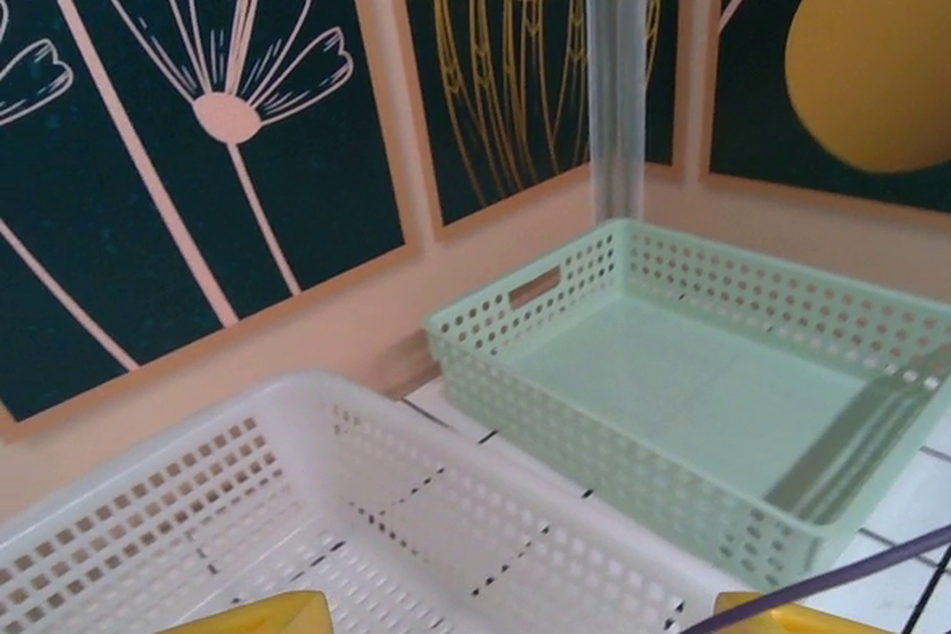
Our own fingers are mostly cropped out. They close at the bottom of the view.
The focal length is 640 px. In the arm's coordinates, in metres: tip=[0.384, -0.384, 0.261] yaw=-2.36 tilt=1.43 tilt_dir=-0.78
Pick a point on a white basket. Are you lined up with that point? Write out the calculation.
White basket: at (193, 483)
Where the gripper would land, going straight down: below the image
Error right in the image ≈ -0.210 m
Error up in the image ≈ 0.227 m
Image right, in the arm's axes = (cos(yaw), sin(yaw)) = (cos(-2.36), sin(-2.36)) = (-0.710, -0.704)
Image up, in the arm's axes = (-sin(yaw), cos(yaw)) = (0.704, -0.710)
Move = error right × image right + error up × image up = -0.210 × (-0.710, -0.704) + 0.227 × (0.704, -0.710) = (0.309, -0.013) m
New position = tip + move = (0.384, -0.384) + (0.309, -0.013) = (0.693, -0.397) m
Length of the move = √(0.309² + (-0.013)²) = 0.309 m
Lined up (within 0.02 m)? 0.309 ≥ 0.02, so no
